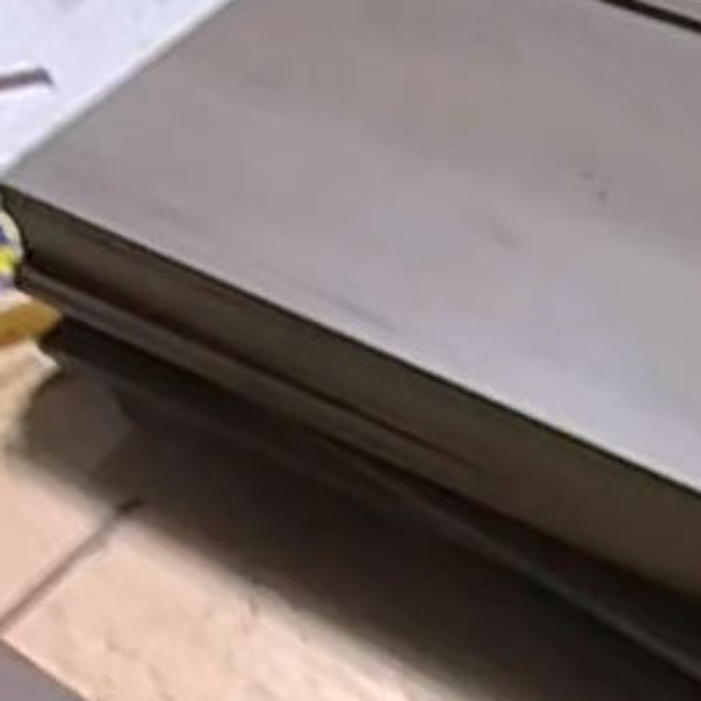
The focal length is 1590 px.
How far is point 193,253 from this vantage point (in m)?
0.62

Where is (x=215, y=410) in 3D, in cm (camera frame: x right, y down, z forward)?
(-5.5, 2.4, 66.5)

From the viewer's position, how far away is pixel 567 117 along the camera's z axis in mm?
650

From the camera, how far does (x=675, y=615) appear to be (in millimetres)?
578

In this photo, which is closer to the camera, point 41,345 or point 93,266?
point 93,266

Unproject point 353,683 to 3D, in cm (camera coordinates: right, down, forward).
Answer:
(0.2, 12.6, 62.1)

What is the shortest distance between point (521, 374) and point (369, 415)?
0.07 meters

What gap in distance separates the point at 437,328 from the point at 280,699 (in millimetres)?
154

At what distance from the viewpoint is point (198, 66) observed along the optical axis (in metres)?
0.71

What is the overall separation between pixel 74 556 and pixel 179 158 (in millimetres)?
167

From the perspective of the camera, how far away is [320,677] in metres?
0.62

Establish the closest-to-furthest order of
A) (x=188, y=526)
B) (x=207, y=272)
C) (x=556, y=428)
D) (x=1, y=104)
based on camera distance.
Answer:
(x=556, y=428)
(x=207, y=272)
(x=188, y=526)
(x=1, y=104)

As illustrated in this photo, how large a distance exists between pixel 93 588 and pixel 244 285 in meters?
0.14

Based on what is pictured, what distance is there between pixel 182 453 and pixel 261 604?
0.08 m

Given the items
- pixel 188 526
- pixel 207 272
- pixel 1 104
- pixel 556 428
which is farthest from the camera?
pixel 1 104

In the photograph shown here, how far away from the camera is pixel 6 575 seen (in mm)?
658

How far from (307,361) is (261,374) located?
0.03 meters

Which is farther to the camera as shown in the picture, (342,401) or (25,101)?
(25,101)

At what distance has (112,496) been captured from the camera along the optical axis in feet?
2.25

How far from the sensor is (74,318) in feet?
2.28

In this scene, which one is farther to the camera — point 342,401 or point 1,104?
point 1,104

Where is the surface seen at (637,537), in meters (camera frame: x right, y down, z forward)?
(0.102, 0.066, 0.566)

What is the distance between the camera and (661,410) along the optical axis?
1.794 feet
